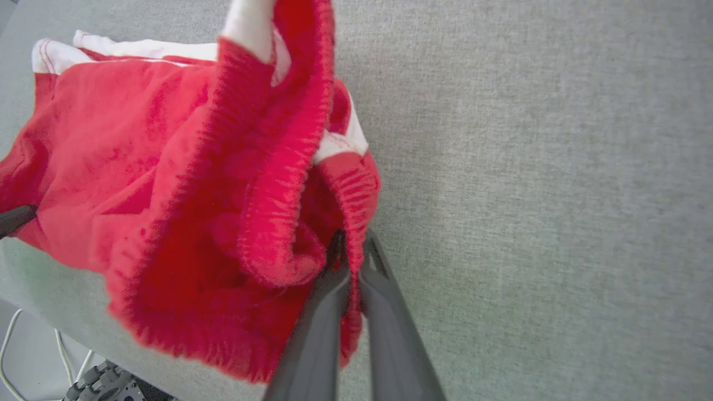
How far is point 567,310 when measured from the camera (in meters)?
0.103

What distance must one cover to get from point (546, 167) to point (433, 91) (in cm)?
5.8

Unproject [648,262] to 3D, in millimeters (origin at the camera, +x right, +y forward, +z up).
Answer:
(111, 98, -24)

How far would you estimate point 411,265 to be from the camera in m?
0.120

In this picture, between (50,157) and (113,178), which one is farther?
(50,157)

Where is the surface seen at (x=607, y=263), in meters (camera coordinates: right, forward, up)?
(0.097, 0.101, -0.025)

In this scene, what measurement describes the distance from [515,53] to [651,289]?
109mm

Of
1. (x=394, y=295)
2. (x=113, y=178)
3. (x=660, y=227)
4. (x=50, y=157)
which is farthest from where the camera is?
(x=50, y=157)

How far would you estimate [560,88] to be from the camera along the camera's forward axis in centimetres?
11.4

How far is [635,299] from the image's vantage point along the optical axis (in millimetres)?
98

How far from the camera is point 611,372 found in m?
0.097

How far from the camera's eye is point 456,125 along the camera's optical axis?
0.122 metres

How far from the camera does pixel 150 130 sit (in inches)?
5.84

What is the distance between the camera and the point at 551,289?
10.5cm

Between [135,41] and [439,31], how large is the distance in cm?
20.2

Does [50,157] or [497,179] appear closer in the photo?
[497,179]

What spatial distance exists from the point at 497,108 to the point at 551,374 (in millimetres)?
109

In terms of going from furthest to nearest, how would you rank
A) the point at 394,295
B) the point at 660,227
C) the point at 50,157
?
the point at 50,157
the point at 660,227
the point at 394,295

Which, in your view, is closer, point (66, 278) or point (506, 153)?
point (506, 153)

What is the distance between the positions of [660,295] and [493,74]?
10.8 centimetres

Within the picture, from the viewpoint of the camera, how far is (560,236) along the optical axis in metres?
0.106

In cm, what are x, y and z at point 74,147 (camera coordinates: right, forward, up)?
(-18.1, 17.1, 3.3)

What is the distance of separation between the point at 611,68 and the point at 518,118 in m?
0.044
